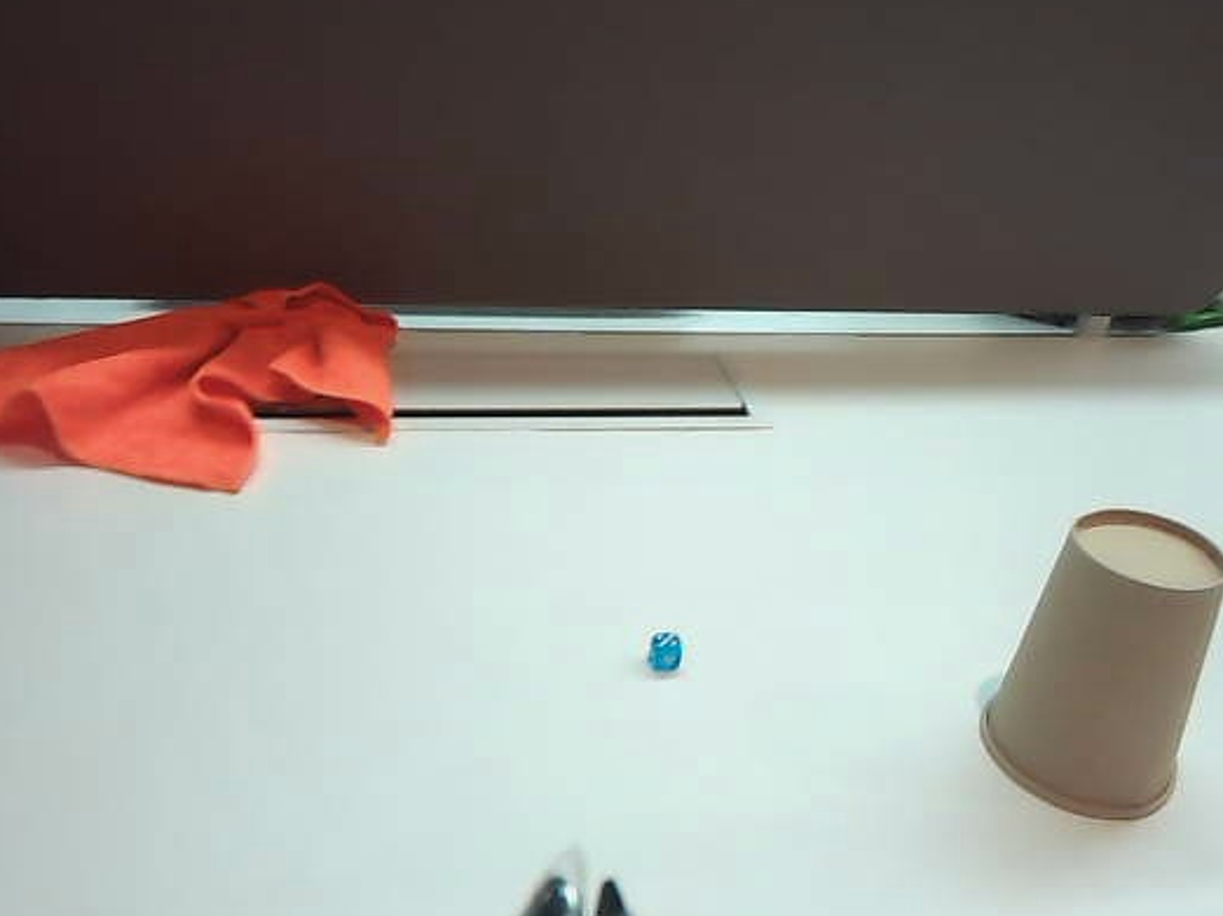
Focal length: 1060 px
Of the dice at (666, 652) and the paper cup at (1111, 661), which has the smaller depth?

The paper cup.

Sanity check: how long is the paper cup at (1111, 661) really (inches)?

4.4 inches.

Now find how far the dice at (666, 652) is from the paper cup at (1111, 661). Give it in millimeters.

168 millimeters.

